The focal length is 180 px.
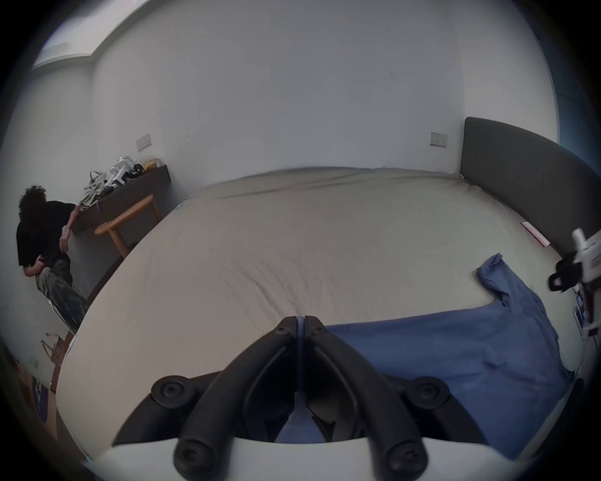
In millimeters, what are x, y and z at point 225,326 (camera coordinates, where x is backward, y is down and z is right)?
(-279, 154, -136)

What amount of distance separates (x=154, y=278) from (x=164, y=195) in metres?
1.129

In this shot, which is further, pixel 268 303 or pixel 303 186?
pixel 303 186

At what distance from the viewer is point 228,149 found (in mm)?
995

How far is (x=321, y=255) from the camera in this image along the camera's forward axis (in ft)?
1.372

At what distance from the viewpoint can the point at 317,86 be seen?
0.777 meters

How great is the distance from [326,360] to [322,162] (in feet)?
3.752

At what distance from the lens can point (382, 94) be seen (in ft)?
2.550

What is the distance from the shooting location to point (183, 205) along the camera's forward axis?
0.853 meters

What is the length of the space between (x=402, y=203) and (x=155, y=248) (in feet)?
3.146

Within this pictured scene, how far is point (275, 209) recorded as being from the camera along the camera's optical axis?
25.44 inches

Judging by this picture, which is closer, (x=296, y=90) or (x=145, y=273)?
(x=145, y=273)

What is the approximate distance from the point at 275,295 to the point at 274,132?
992mm

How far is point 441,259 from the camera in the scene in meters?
0.355

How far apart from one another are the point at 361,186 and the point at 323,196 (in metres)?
0.219

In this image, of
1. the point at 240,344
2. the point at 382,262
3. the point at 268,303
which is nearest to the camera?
the point at 240,344

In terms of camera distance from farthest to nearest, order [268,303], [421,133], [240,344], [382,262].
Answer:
[421,133]
[382,262]
[268,303]
[240,344]

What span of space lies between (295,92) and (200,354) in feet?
3.986

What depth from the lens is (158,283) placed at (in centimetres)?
37.5

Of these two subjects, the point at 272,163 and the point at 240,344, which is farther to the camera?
the point at 272,163

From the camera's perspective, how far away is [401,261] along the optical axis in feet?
1.211

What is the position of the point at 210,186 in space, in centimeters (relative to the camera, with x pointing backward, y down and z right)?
(-109.0, -38.1, -62.6)

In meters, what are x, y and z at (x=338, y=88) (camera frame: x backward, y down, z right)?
(-0.779, -0.904, 0.223)
